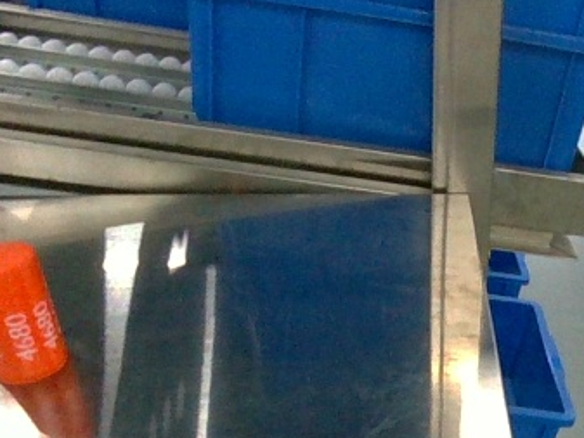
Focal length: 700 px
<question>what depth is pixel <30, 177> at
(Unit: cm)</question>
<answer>Pixel <30, 177> sits 81.8 centimeters from the camera.</answer>
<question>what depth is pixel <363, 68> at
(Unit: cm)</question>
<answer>Pixel <363, 68> sits 79.2 centimeters from the camera.</answer>
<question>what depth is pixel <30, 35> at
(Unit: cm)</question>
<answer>Pixel <30, 35> sits 125.4 centimeters from the camera.</answer>
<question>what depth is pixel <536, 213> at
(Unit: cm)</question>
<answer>Pixel <536, 213> sits 78.6 centimeters from the camera.</answer>
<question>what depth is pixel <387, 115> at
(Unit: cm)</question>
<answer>Pixel <387, 115> sits 80.8 centimeters from the camera.</answer>
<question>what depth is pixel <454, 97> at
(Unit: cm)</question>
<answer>Pixel <454, 97> sits 69.4 centimeters from the camera.</answer>
